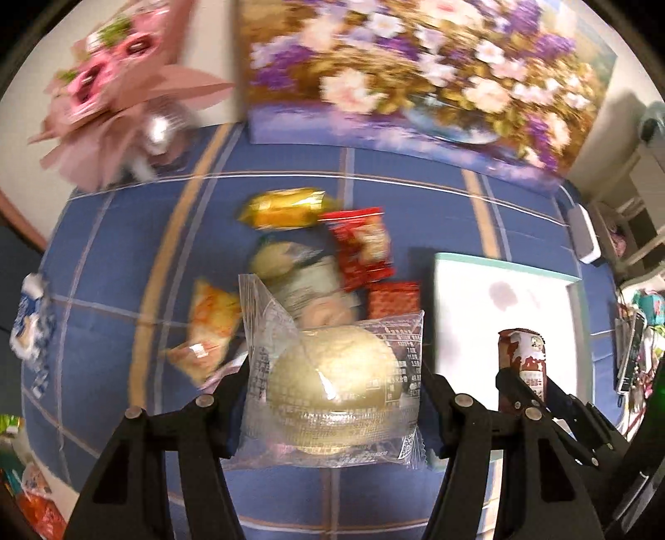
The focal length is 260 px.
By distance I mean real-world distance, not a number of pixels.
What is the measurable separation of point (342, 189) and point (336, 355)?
282 mm

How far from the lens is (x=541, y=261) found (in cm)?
30.1

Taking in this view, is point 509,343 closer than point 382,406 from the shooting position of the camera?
No

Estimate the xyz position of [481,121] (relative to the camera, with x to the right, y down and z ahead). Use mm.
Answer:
(227, -248, 276)

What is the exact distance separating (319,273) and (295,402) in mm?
186

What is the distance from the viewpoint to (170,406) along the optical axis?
0.215 m

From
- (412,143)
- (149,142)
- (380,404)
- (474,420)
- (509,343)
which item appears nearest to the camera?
(474,420)

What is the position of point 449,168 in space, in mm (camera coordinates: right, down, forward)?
(195, -193, 356)

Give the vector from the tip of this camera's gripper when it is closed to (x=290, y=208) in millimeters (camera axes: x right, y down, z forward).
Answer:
(-43, -116, 129)

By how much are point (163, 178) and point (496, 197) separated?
55.3 cm

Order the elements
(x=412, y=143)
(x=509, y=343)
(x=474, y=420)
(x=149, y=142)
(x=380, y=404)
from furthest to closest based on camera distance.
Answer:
(x=412, y=143) → (x=149, y=142) → (x=509, y=343) → (x=380, y=404) → (x=474, y=420)

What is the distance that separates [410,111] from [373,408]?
0.373 metres

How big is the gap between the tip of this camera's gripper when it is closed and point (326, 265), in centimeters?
14.6

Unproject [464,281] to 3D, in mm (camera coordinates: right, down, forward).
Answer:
(161, -4, 279)

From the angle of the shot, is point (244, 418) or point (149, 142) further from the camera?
point (149, 142)

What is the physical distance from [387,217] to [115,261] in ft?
1.291

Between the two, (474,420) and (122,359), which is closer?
(474,420)

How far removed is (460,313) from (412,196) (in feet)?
0.561

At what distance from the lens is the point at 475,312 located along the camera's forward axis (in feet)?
0.874

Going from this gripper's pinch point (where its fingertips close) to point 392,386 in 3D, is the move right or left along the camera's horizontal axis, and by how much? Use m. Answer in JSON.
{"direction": "right", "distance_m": 0.022}

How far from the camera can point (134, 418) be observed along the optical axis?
0.180 ft

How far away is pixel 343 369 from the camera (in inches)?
3.29

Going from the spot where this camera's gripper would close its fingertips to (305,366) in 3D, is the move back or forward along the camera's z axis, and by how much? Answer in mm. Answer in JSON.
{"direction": "back", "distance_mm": 48}

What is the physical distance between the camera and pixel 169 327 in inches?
9.74

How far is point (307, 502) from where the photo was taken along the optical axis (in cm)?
18.8

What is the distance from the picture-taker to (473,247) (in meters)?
0.301

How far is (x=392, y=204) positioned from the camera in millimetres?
317
